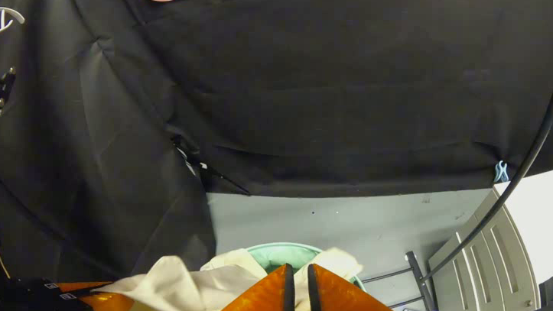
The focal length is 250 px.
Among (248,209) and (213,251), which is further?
(248,209)

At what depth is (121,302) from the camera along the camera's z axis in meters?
0.13

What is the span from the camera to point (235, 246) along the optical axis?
1058 mm

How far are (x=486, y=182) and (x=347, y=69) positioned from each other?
109.5cm

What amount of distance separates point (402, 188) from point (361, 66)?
28.47 inches

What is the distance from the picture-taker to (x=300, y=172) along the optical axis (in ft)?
3.57

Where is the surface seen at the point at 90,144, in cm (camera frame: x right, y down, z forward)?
(-63.7, -4.2, 64.6)

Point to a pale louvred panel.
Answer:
(487, 270)

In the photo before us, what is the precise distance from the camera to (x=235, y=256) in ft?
1.72

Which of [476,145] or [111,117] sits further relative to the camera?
[476,145]

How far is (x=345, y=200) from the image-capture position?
1151mm

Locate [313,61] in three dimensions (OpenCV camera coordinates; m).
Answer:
(0.115, -0.334, 0.701)

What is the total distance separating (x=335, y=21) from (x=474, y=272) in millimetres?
910

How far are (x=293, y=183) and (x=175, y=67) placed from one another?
0.78 metres

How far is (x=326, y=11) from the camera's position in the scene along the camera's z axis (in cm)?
57.2

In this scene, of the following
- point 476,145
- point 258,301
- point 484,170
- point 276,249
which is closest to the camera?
point 258,301

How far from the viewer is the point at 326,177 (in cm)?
108.9

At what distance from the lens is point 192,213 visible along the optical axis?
104.0cm

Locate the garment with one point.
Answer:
[177, 293]
